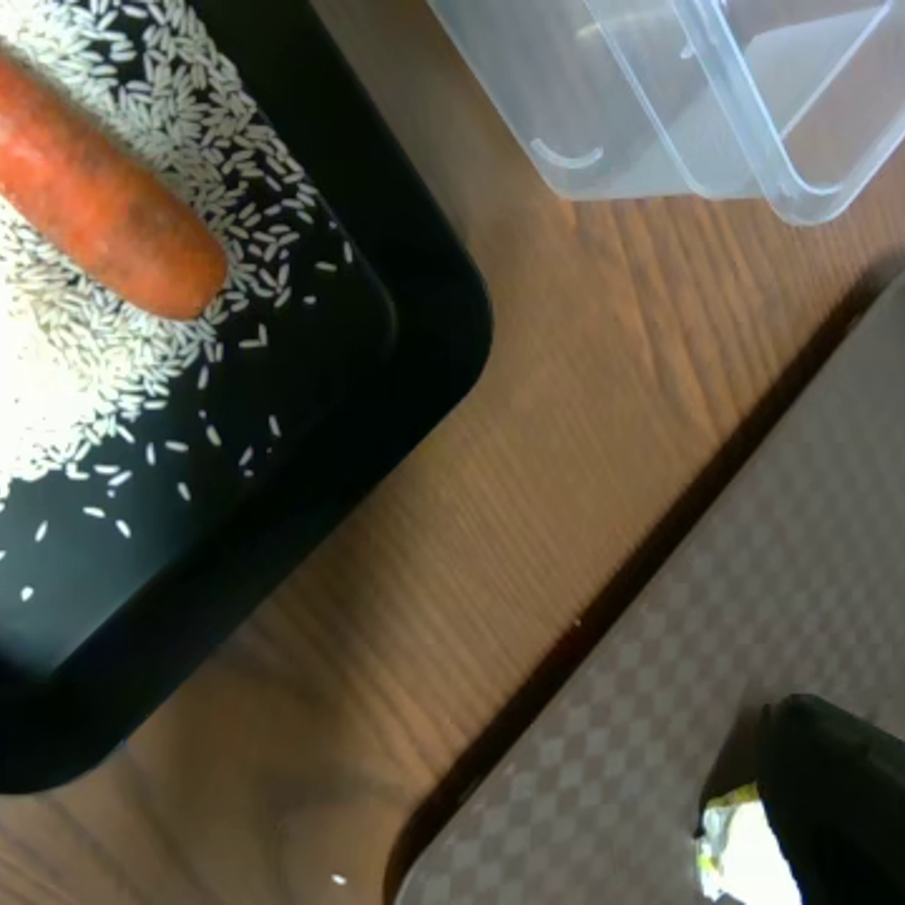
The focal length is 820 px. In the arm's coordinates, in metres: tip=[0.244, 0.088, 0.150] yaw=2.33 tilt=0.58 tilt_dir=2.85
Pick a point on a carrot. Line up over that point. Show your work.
Carrot: at (94, 199)
Where the gripper would land: (98, 483)
Gap right in the picture ≈ -0.003 m
Gap up in the picture ≈ 0.074 m
Picture right, in the arm's axes = (cos(yaw), sin(yaw)) = (cos(2.33), sin(2.33)) = (-0.688, 0.725)
Picture up, in the arm's axes = (-sin(yaw), cos(yaw)) = (-0.725, -0.688)
Move = gap right × picture right + gap up × picture up = -0.003 × (-0.688, 0.725) + 0.074 × (-0.725, -0.688) = (-0.052, -0.053) m
Goal = tip + move = (0.244, 0.088) + (-0.052, -0.053) = (0.192, 0.035) m
Length of the move = √((-0.052)² + (-0.053)²) = 0.074 m
Lined up already (within 0.02 m)? 0.074 ≥ 0.02, so no
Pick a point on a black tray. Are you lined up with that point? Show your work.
Black tray: at (71, 667)
Where the gripper would land: (98, 483)
Gap right in the picture ≈ -0.011 m
Gap up in the picture ≈ -0.052 m
Picture right, in the arm's axes = (cos(yaw), sin(yaw)) = (cos(2.33), sin(2.33)) = (-0.688, 0.725)
Picture up, in the arm's axes = (-sin(yaw), cos(yaw)) = (-0.725, -0.688)
Move = gap right × picture right + gap up × picture up = -0.011 × (-0.688, 0.725) + (-0.052) × (-0.725, -0.688) = (0.045, 0.028) m
Goal = tip + move = (0.244, 0.088) + (0.045, 0.028) = (0.289, 0.116) m
Length of the move = √(0.045² + 0.028²) = 0.053 m
Lined up (within 0.02 m)? 0.053 ≥ 0.02, so no
